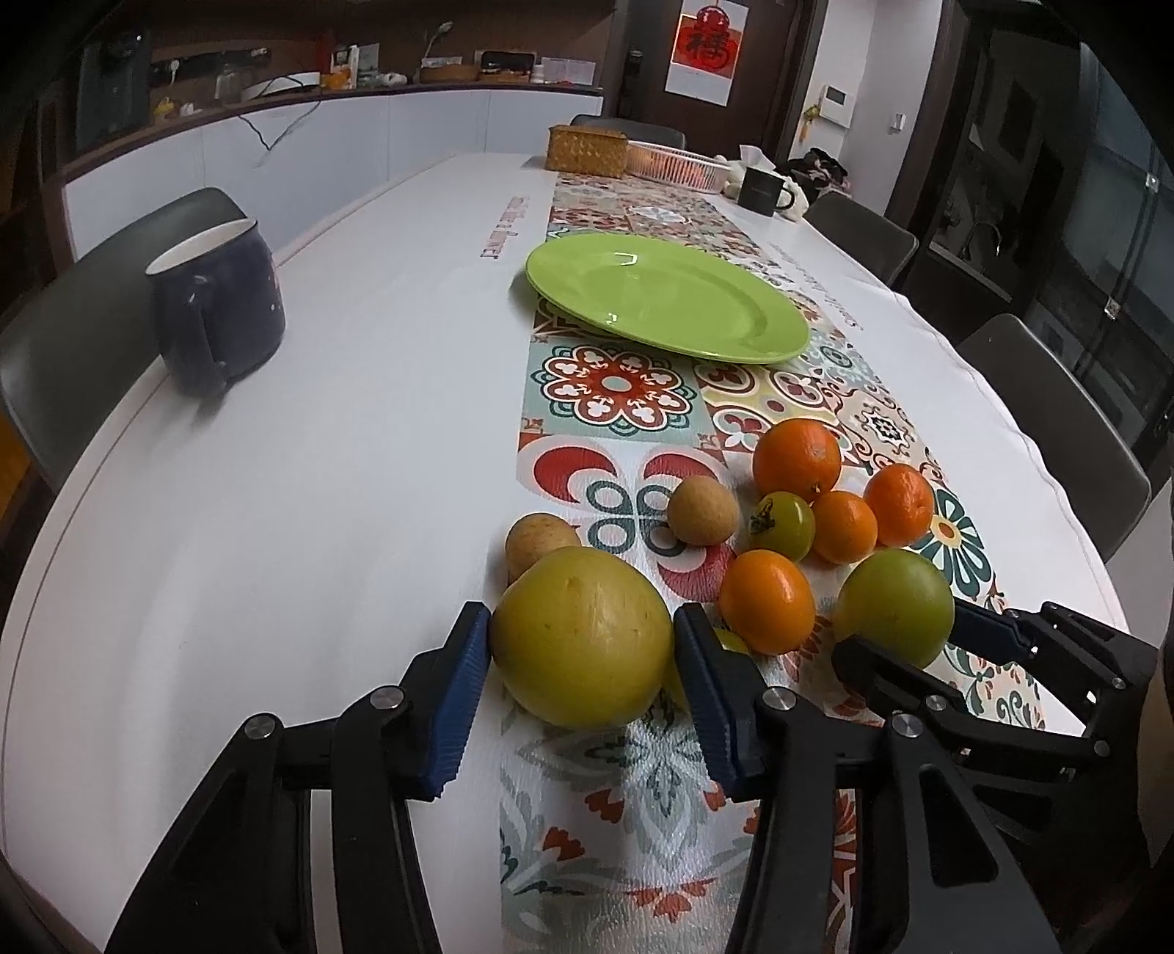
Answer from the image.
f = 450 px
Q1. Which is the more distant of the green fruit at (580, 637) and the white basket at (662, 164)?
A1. white basket

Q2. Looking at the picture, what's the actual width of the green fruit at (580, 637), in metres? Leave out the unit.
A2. 0.045

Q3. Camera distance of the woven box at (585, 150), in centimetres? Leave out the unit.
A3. 69.1

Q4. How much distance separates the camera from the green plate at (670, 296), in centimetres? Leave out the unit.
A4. 32.5

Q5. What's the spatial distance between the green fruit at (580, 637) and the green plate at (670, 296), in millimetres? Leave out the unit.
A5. 303

